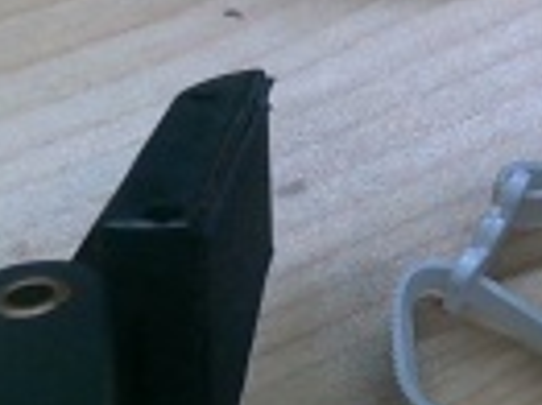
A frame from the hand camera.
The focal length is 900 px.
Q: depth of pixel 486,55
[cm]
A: About 13.3 centimetres
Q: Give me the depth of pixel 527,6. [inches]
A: About 5.3 inches
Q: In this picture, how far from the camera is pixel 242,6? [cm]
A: About 14.0 centimetres
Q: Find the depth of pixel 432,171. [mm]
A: About 128 millimetres
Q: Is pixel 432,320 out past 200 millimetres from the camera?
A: No
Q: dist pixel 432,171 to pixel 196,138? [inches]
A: About 2.1 inches
